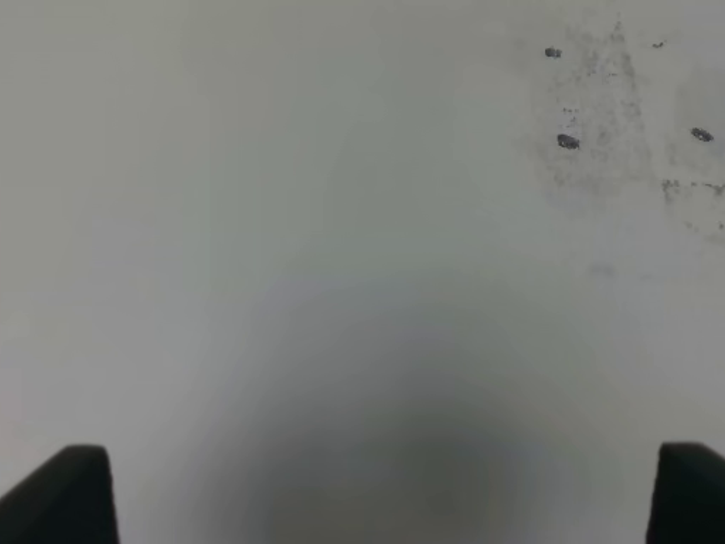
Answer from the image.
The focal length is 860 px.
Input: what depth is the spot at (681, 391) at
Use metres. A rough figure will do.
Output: Looks like 0.35 metres.
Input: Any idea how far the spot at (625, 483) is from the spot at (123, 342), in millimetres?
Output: About 205 millimetres.
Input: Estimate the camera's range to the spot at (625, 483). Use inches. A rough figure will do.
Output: 13 inches, roughly.
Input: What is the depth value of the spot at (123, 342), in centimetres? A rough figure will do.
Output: The spot at (123, 342) sits about 35 centimetres away.
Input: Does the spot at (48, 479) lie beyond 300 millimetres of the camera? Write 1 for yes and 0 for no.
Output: 0
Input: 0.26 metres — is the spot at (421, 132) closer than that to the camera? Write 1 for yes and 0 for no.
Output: 0
